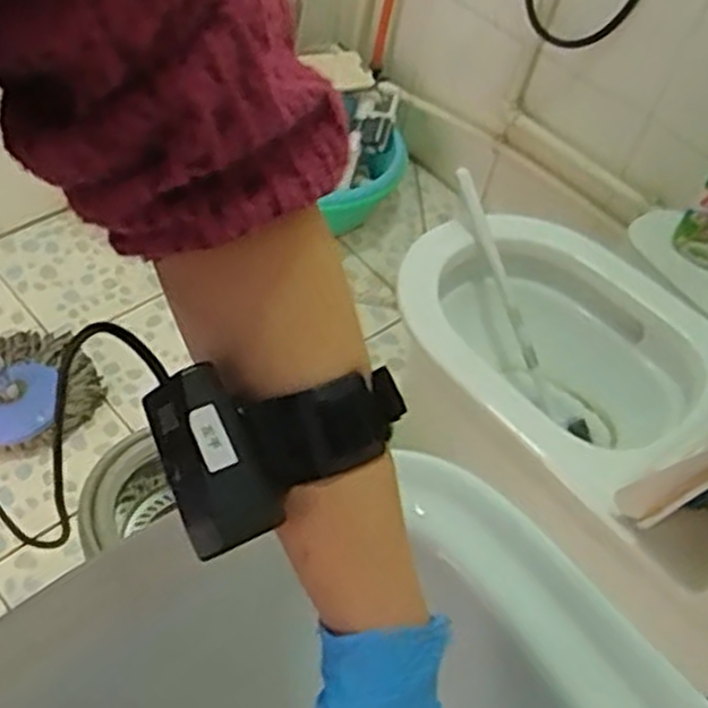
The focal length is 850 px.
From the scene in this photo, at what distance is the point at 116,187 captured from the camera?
11.73 inches

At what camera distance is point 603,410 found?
116.0cm

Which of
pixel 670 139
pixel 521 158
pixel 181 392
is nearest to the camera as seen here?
pixel 181 392

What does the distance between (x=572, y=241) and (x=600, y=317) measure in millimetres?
116

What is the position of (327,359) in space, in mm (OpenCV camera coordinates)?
(-11, 2, 336)

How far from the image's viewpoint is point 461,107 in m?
1.607

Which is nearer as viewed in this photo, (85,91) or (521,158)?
(85,91)

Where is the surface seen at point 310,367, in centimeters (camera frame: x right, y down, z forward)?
(-1.8, 0.5, 33.3)

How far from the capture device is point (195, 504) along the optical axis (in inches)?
12.25

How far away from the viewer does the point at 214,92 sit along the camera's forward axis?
0.282 metres

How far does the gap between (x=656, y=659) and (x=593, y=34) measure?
1.159 m

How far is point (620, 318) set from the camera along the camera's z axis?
45.39 inches

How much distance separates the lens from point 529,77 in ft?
4.842

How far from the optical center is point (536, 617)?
1.446 feet

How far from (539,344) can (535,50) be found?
54.6 centimetres

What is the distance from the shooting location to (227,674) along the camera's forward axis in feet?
1.646

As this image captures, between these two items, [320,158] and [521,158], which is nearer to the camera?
[320,158]

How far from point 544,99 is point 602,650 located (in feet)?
3.998

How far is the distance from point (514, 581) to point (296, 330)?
0.679 ft

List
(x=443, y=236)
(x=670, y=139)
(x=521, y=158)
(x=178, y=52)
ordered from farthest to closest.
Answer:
(x=521, y=158) → (x=670, y=139) → (x=443, y=236) → (x=178, y=52)

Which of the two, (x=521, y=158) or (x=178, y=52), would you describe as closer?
(x=178, y=52)

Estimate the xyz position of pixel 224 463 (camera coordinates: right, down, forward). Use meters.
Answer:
(-0.048, 0.041, 0.311)

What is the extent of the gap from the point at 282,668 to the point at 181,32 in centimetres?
37.7
